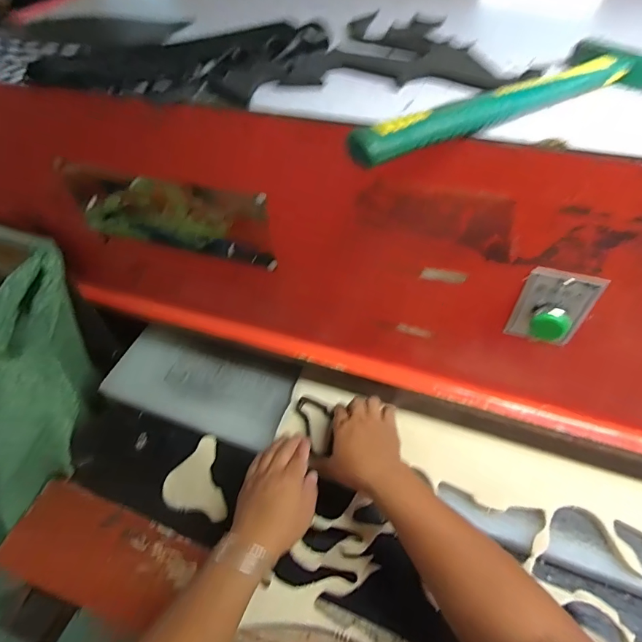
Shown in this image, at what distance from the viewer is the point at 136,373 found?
0.667m

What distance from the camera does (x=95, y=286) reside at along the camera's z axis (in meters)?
0.604

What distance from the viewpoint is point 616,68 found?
35.2 centimetres

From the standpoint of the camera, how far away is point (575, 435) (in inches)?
19.51

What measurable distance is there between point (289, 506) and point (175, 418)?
10.91 inches

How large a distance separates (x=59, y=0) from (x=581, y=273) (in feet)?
2.626

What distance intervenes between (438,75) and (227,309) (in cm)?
42.9

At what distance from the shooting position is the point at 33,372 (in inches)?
21.09

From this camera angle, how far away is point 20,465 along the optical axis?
1.762ft

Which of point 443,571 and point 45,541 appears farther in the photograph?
point 45,541

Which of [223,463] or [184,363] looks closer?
[223,463]

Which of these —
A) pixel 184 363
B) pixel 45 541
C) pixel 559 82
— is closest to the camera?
pixel 559 82

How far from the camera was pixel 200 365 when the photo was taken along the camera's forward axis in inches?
27.00

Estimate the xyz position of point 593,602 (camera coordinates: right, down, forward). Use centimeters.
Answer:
(29.5, 30.6, 44.8)

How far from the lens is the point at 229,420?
637 millimetres

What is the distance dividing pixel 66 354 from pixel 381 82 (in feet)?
1.947

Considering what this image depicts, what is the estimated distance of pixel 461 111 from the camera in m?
0.295

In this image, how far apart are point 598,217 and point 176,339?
2.009ft

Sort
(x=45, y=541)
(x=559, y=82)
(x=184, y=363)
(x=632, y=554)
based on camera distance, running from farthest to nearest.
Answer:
(x=184, y=363) > (x=45, y=541) > (x=632, y=554) > (x=559, y=82)

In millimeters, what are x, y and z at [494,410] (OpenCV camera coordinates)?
(219, 113, 522)

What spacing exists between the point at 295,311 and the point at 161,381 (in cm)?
24.4

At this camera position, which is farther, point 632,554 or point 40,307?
point 40,307

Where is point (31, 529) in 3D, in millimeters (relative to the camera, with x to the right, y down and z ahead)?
(-389, 279, 554)
